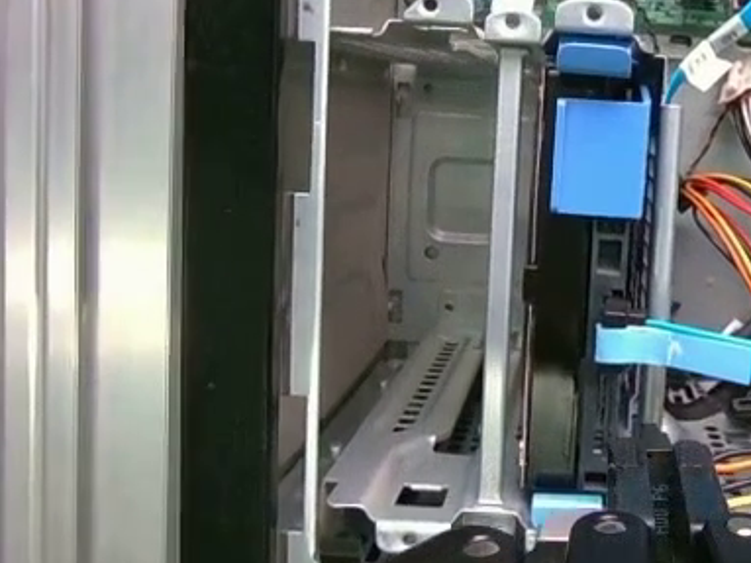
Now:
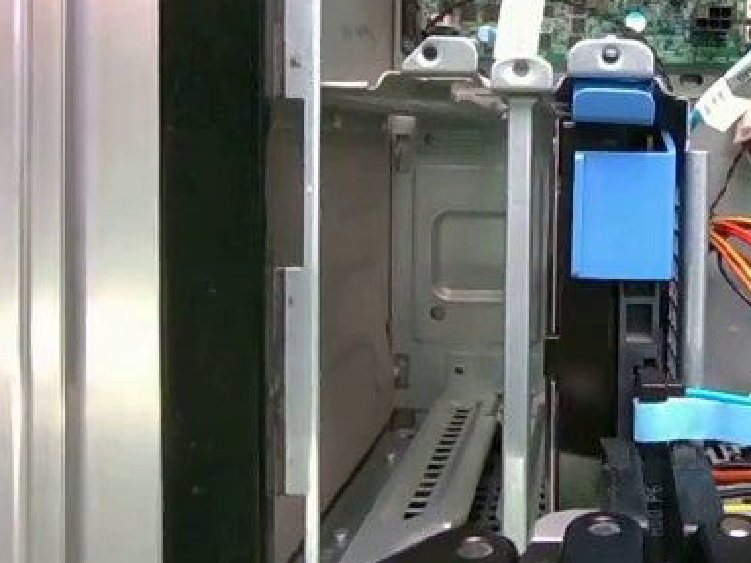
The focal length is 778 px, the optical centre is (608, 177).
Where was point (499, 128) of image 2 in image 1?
[493, 79]
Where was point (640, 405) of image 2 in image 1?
[602, 329]
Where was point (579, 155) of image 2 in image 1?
[561, 102]
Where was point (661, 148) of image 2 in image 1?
[638, 99]
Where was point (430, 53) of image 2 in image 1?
[430, 4]
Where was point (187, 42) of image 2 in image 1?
out of view
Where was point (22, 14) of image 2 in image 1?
out of view
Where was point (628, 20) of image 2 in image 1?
out of view
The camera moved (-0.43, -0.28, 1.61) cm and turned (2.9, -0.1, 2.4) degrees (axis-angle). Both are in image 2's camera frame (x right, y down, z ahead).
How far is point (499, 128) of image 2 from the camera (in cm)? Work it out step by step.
Same point in image 1: (493, 79)
Lens distortion: small
With the camera's turn undone = (493, 79) rotated by (-2.9, 0.1, -2.4) degrees = (492, 124)
Shift in x = 492 - 499 = -7 px, too small to triangulate
Depth by eye: about 30.8 cm
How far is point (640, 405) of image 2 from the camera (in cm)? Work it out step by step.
Same point in image 1: (602, 329)
Lens distortion: small
With the camera's turn undone = (602, 329) rotated by (-2.9, 0.1, -2.4) degrees = (611, 370)
Shift in y = 370 - 405 = -35 px
Pixels from centre = 370 - 177 = 193 px
Depth = (focal length * move down - pixels from centre * move ahead) / shift = (778 * (-0.28) - 193 * 1.61) / (-35) = (-217.84 - 310.73) / (-35) = -528.57 / (-35) = 15.1 cm
